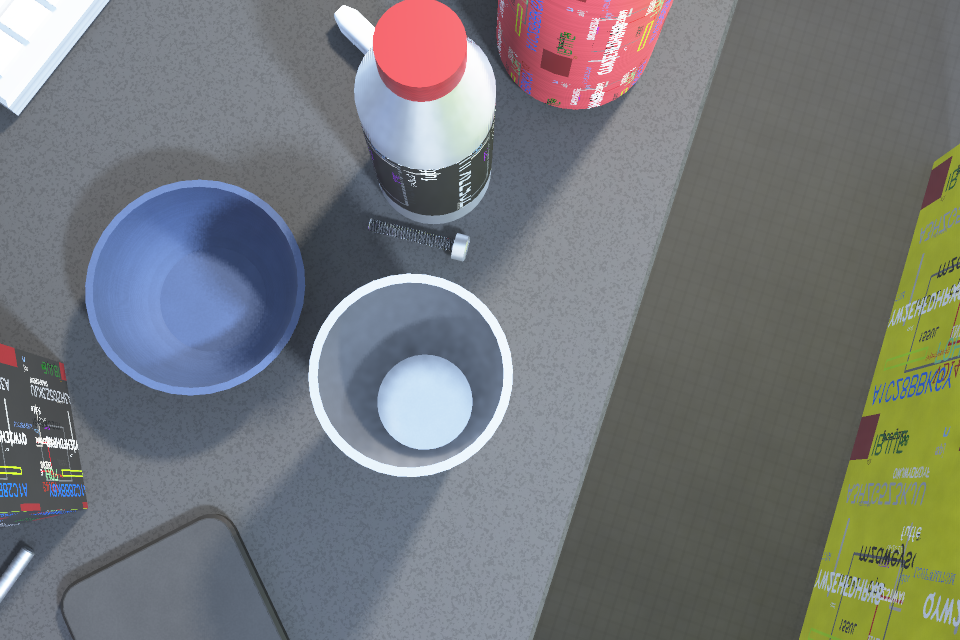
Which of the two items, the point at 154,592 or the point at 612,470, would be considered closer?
the point at 154,592

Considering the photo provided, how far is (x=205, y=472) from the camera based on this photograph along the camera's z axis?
0.457 meters

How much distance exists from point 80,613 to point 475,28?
0.988ft

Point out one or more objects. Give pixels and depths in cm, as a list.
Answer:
- bottle [427, 112]: 36.3 cm
- bowl [195, 287]: 46.6 cm

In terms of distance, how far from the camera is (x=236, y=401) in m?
0.462

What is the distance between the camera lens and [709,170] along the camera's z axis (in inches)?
48.36

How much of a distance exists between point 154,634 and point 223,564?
1.52 inches

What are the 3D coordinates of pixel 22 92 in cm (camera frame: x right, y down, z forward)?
(-19.9, -9.9, 47.1)

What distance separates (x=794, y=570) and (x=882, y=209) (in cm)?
41.4

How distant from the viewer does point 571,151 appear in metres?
0.481

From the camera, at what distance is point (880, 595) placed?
97.6 cm

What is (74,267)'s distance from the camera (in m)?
0.471

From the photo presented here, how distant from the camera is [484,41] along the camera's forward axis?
0.488m

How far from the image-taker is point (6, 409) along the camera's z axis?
1.290 feet

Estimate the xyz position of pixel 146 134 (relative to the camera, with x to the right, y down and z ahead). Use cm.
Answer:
(-14.8, -8.2, 48.0)

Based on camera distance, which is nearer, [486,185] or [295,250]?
[295,250]

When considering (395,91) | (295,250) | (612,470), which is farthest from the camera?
(612,470)

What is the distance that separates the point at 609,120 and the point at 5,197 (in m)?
0.268
